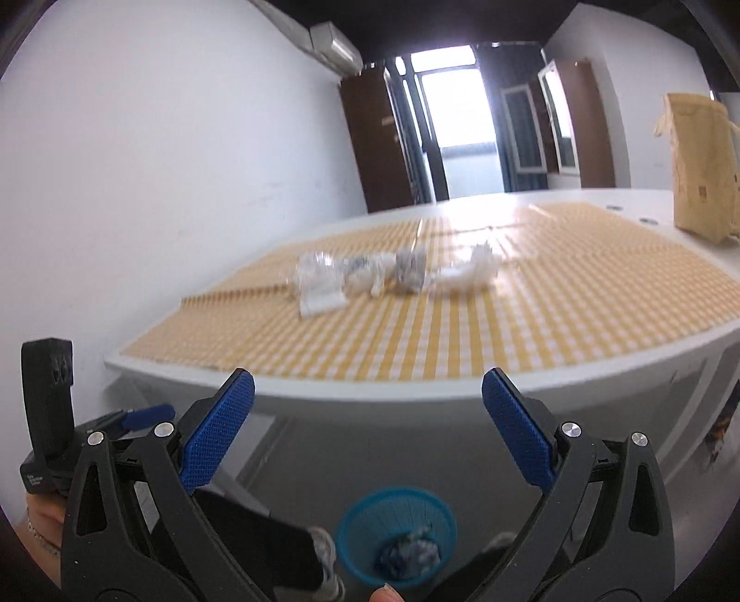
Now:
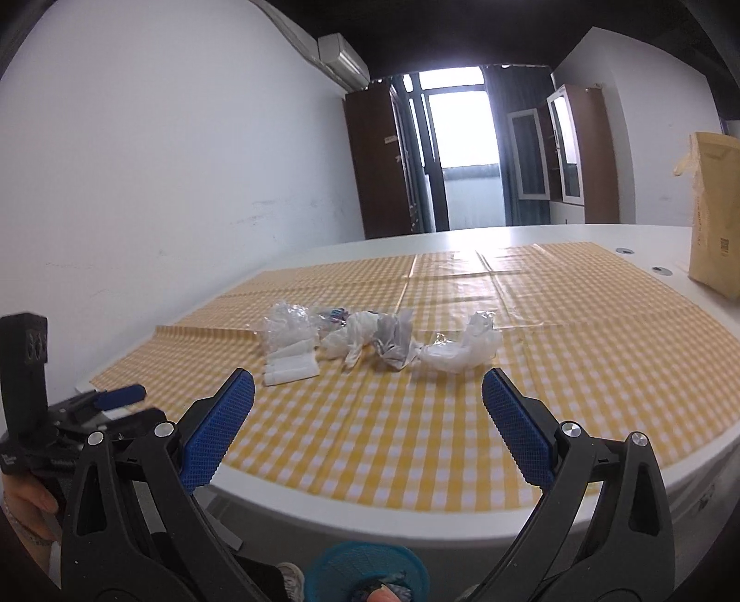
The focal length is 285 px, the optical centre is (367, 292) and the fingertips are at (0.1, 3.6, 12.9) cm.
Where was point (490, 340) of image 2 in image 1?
[492, 261]
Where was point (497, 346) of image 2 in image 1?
[497, 266]
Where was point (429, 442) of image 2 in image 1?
[450, 337]
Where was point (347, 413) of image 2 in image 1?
[378, 326]
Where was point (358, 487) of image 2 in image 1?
[396, 370]
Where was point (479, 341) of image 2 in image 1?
[482, 261]
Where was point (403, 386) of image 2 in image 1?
[422, 304]
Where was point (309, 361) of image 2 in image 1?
[338, 297]
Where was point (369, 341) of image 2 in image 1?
[390, 275]
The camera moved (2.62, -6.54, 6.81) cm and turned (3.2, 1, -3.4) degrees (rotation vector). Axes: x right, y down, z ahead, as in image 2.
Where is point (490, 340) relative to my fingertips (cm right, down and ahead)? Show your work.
Same point in image 1: (492, 261)
Lens distortion: too large to triangulate
Depth ≈ 28.6 cm
Right of the camera ≈ 13.4 cm
Down from the camera ≈ 5.2 cm
Offset = (right, down, depth) − fingertips = (13.4, 5.2, 28.6) − (0.1, 3.6, 12.9) = (13.3, 1.6, 15.7) cm
Between the fingers? no
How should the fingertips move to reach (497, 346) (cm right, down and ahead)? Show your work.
Same point in image 1: (497, 266)
Lens distortion: too large to triangulate
Depth ≈ 29.1 cm
Right of the camera ≈ 14.5 cm
Down from the camera ≈ 6.0 cm
Offset = (right, down, depth) − fingertips = (14.5, 6.0, 29.1) − (0.1, 3.6, 12.9) = (14.4, 2.4, 16.2) cm
Between the fingers? no
